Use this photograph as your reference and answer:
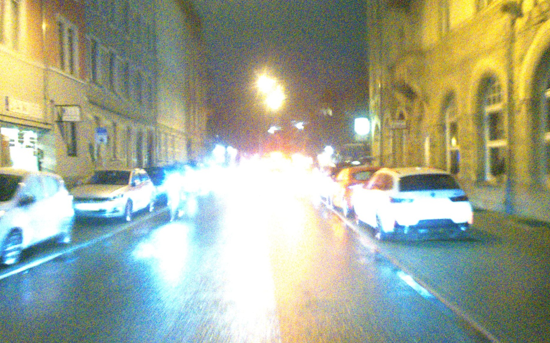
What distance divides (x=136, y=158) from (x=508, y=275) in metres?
30.2

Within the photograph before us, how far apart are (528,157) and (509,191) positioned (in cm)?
107

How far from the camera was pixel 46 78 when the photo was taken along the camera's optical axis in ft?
66.2

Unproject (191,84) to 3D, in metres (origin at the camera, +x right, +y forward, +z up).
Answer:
(-8.87, 54.45, 8.79)

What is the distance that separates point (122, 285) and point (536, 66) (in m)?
10.0

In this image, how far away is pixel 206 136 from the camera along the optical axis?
64037 millimetres

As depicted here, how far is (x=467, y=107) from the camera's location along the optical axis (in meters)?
15.7

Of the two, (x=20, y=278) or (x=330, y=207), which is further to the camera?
(x=330, y=207)

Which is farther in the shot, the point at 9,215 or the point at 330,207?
the point at 330,207

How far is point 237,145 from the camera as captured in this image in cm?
6546

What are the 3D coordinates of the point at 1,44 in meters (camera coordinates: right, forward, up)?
(-9.26, 17.58, 4.12)

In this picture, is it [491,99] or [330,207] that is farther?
[330,207]

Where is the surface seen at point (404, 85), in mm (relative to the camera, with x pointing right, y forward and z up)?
(5497, 21445, 3496)

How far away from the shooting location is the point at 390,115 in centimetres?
2667

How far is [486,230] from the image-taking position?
9.60 meters

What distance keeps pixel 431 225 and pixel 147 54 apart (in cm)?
2975

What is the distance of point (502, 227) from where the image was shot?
10720 millimetres

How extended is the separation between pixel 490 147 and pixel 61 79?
1672 centimetres

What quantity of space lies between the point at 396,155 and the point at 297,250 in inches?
663

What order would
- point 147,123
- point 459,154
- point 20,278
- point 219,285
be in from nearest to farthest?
1. point 219,285
2. point 20,278
3. point 459,154
4. point 147,123

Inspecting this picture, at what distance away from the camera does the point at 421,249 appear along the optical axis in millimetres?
9479

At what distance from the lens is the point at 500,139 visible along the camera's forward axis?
1421cm

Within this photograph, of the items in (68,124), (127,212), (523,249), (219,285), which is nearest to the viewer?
(219,285)
